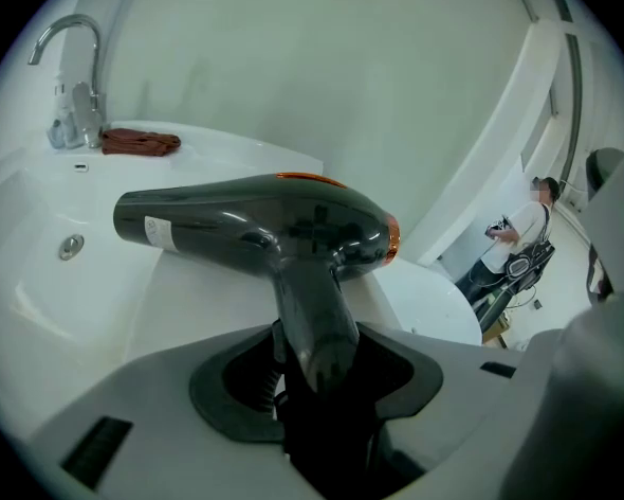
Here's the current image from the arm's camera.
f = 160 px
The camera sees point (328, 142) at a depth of 19.1 inches.
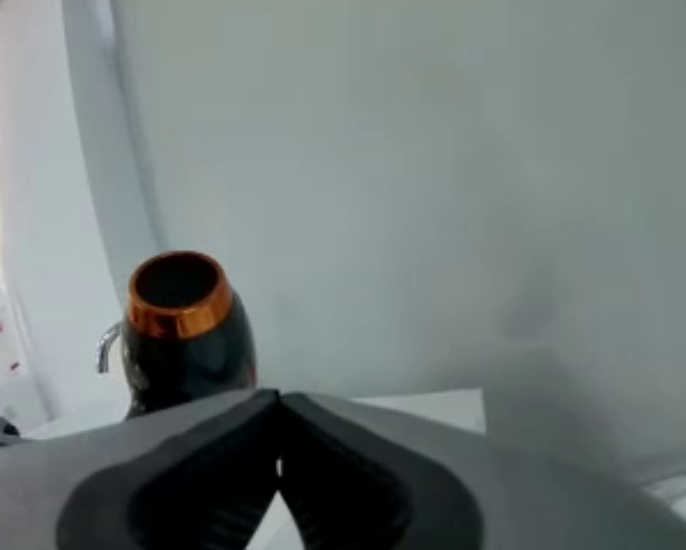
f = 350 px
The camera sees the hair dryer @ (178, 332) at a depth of 6.3 inches.
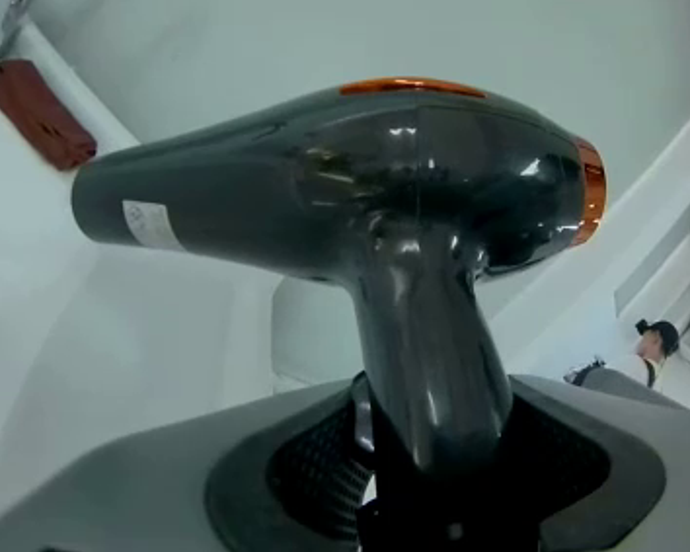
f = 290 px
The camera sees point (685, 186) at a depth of 26.1 inches.
